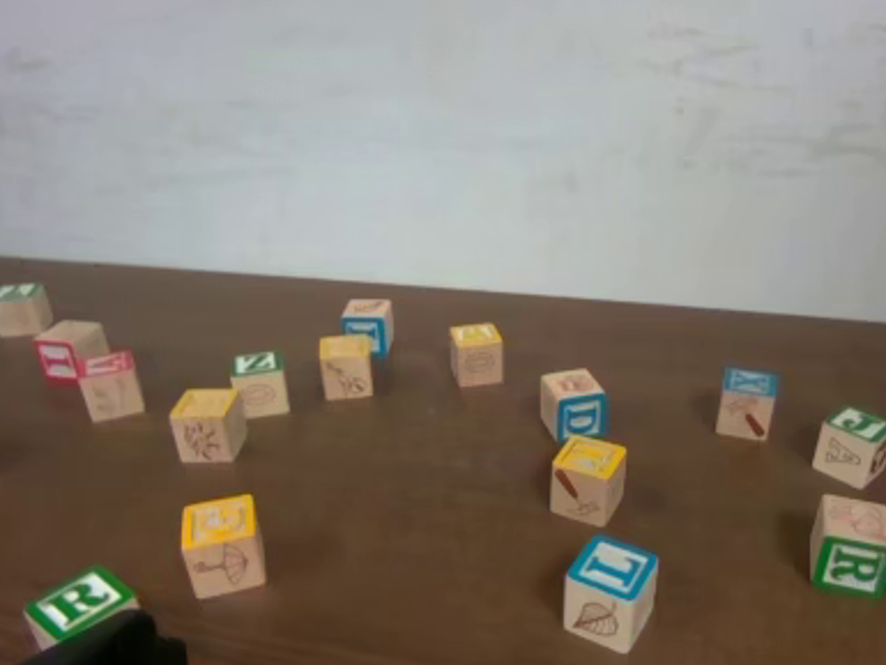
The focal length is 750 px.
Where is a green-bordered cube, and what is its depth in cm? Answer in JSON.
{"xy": [850, 562], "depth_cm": 33.5}
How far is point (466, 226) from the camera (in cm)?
61.8
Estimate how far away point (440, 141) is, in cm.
58.7
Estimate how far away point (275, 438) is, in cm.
44.3
